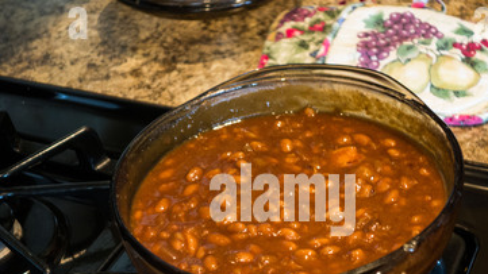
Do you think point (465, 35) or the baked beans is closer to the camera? baked beans
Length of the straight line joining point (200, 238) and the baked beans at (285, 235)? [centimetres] 5.4
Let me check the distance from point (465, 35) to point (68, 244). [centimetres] 43.5
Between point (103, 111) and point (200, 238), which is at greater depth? point (103, 111)
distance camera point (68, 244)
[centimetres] 80.1
